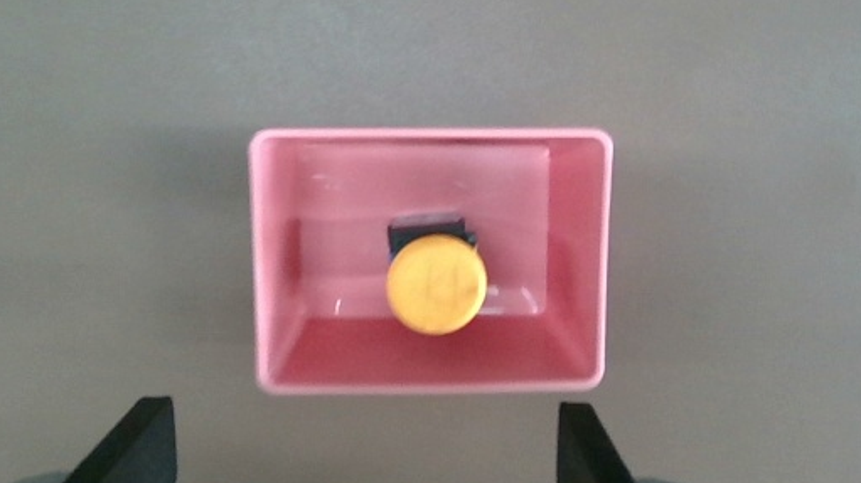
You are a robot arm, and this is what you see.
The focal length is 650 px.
### As the gripper's camera sees it, which way, up or down, to aim at the pink bin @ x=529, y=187?
Up

### What lateral correction lines the TCP up with the pink bin (centimeters)?
Right 7.1 centimetres

### In the image from the wrist camera, what shift lines the gripper up on the yellow button (centimeters)?
Right 2.0 centimetres / up 0.7 centimetres

### What's the distance from my viewpoint to the yellow button (centimeters)?
25.7 centimetres

### Ignoring left-right and up-down, how far ahead of the fingers along the tool axis is the pink bin (centimeters)?
17.6 centimetres

